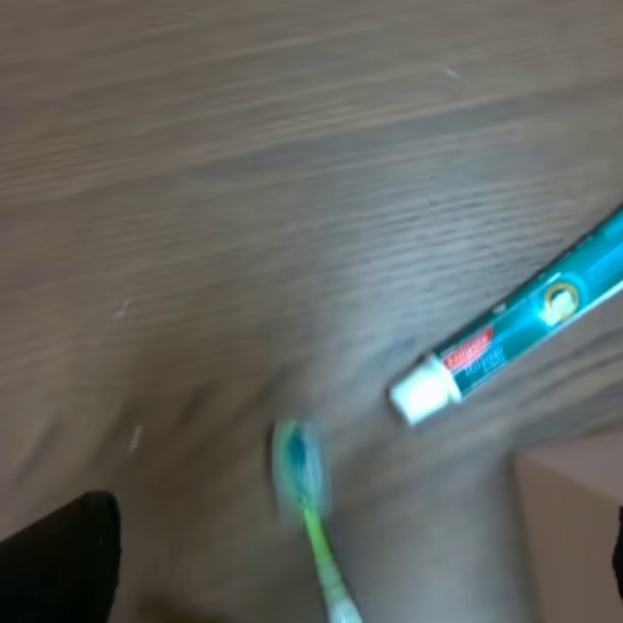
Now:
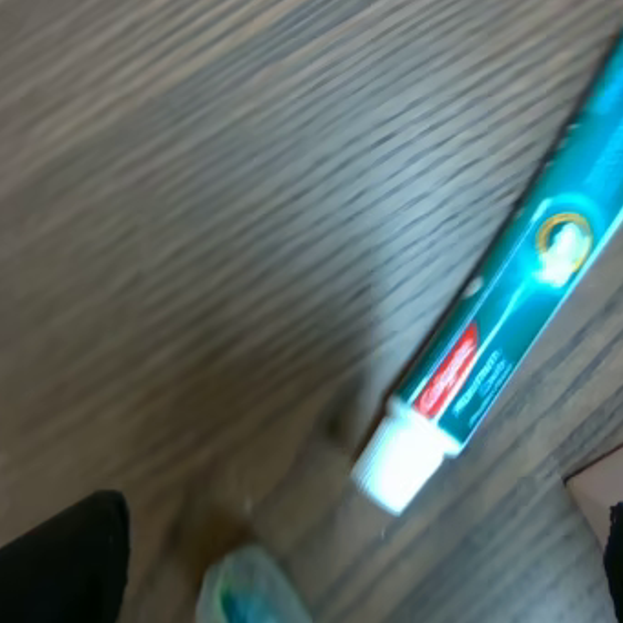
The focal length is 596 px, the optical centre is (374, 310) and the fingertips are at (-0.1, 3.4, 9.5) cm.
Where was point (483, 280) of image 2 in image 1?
[506, 306]
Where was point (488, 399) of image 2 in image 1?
[488, 375]
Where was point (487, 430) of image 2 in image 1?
[475, 400]
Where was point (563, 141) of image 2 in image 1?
[581, 244]
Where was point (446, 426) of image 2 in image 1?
[458, 381]
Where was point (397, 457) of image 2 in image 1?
[424, 386]
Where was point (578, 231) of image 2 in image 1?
[570, 298]
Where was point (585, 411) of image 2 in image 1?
[540, 414]
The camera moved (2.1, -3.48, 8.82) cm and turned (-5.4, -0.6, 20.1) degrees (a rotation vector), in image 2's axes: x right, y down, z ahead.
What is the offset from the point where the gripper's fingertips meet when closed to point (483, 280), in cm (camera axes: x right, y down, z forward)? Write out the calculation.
Same point in image 1: (506, 306)
Lens distortion: small
Without the rotation = (506, 306) rotated by (5.4, 0.6, -20.1) degrees = (494, 204)
Disparity in y = 204 - 280 = -76 px
Pixels from centre = 204 - 310 = -106 px
Depth = (focal length · move down - pixels from centre · move ahead) / disparity = (596 · (-3.48) - (-106) · 8.82) / (-76) = (-2074.08 - (-934.92)) / (-76) = -1139.16 / (-76) = 15.0 cm
Right of the camera = (x - centre x) · depth / focal length = (483 - 374) · 15.0 / 596 = 2.7 cm
Down from the camera = (y - centre y) · depth / focal length = (280 - 310) · 15.0 / 596 = -0.8 cm
Offset = (right, down, depth) - fingertips = (2.7, -0.8, 15.0) - (-0.1, 3.4, 9.5) = (2.8, -4.2, 5.5) cm
Is that point where the fingertips would close? no
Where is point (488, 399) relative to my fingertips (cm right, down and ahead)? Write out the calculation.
Same point in image 1: (488, 375)
Lens distortion: small
Without the rotation = (488, 375) rotated by (5.4, 0.6, -20.1) degrees = (500, 276)
Disparity in y = 276 - 399 = -123 px
Pixels from centre = 276 - 310 = -34 px
Depth = (focal length · move down - pixels from centre · move ahead) / disparity = (596 · (-3.48) - (-34) · 8.82) / (-123) = (-2074.08 - (-299.88)) / (-123) = -1774.2 / (-123) = 14.4 cm
Right of the camera = (x - centre x) · depth / focal length = (488 - 374) · 14.4 / 596 = 2.8 cm
Down from the camera = (y - centre y) · depth / focal length = (399 - 310) · 14.4 / 596 = 2.2 cm
Offset = (right, down, depth) - fingertips = (2.8, 2.2, 14.4) - (-0.1, 3.4, 9.5) = (2.9, -1.2, 4.9) cm
Is that point where the fingertips would close? no
